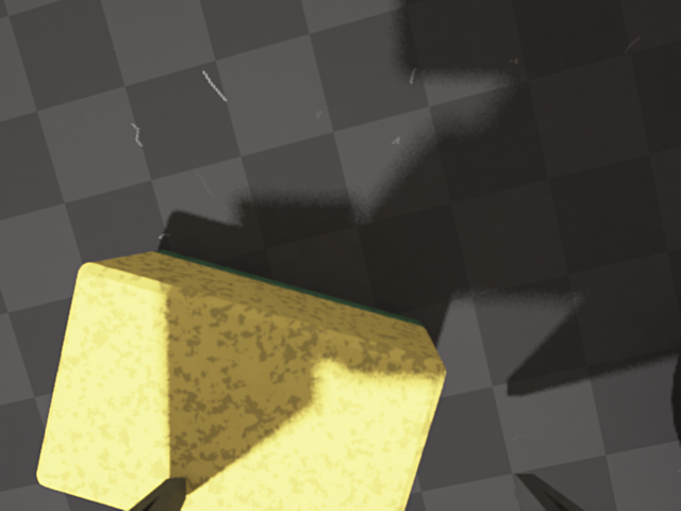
What horizontal-and-vertical displacement aligns the gripper with the sponge in cm? Left: 2.7 cm, up: 2.3 cm
What horizontal-and-vertical displacement aligns the gripper with the point at (40, 144) in cm? Left: 9.6 cm, up: 8.5 cm
What horizontal-and-vertical displacement aligns the gripper with the point at (358, 17) in cm? Right: 0.3 cm, up: 12.1 cm
What horizontal-and-vertical displacement aligns the gripper with the point at (644, 409) in cm? Right: 9.1 cm, up: 0.4 cm
The point at (644, 409) — how far ahead of the fingertips along the approach axis in cm? 3.2 cm
